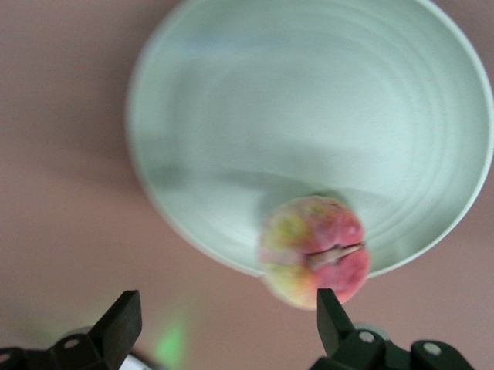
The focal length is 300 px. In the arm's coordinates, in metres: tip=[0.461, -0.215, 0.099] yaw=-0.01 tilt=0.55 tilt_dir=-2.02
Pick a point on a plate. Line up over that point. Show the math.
Plate: at (309, 116)
Going straight down, the gripper lands at: (263, 195)
Offset right in the image ~ 0.029 m
Offset up in the image ~ 0.068 m
Image right, in the arm's axes = (cos(yaw), sin(yaw)) = (cos(-0.01), sin(-0.01)) = (1.000, -0.010)
Image up, in the arm's axes = (-sin(yaw), cos(yaw)) = (0.010, 1.000)
Move = offset right * image right + offset up * image up = 0.029 * (1.000, -0.010) + 0.068 * (0.010, 1.000) = (0.030, 0.068) m
New position = tip + move = (0.461, -0.215) + (0.030, 0.068) = (0.491, -0.147) m
Length of the move = sqrt(0.030**2 + 0.068**2) = 0.074 m
Lined up already (within 0.02 m)? 0.074 >= 0.02, so no
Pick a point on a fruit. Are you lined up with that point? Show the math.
Fruit: at (314, 250)
Going straight down, the gripper lands at: (263, 195)
Offset right in the image ~ 0.043 m
Offset up in the image ~ 0.001 m
Image right, in the arm's axes = (cos(yaw), sin(yaw)) = (cos(-0.01), sin(-0.01)) = (1.000, -0.010)
Image up, in the arm's axes = (-sin(yaw), cos(yaw)) = (0.010, 1.000)
Move = offset right * image right + offset up * image up = 0.043 * (1.000, -0.010) + 0.001 * (0.010, 1.000) = (0.043, 0.001) m
New position = tip + move = (0.461, -0.215) + (0.043, 0.001) = (0.504, -0.214) m
Length of the move = sqrt(0.043**2 + 0.001**2) = 0.043 m
Lined up (within 0.02 m)? 0.043 >= 0.02, so no
